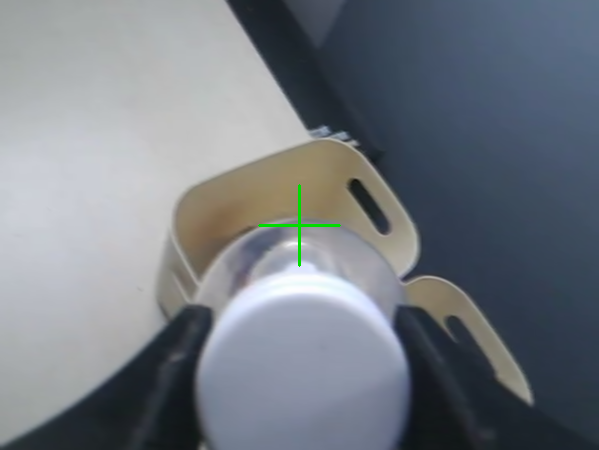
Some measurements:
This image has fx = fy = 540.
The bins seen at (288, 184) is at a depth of 63.4 centimeters.
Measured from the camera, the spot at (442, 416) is 8.6 centimeters away.
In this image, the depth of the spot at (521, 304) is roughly 94.7 centimeters.
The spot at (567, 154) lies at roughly 80.4 centimeters from the camera.
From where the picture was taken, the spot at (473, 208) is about 97.4 centimeters away.
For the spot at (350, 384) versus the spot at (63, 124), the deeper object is the spot at (63, 124).
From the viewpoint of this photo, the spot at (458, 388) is 8.5 centimeters away.
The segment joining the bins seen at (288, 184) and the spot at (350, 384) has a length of 55.4 centimeters.
